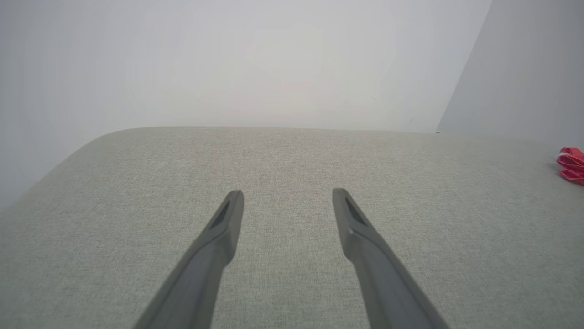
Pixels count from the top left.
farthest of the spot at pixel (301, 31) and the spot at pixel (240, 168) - The spot at pixel (301, 31).
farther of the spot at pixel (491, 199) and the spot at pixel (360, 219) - The spot at pixel (491, 199).
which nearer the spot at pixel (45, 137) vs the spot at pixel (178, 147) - The spot at pixel (178, 147).
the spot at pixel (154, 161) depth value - 34.8 centimetres.
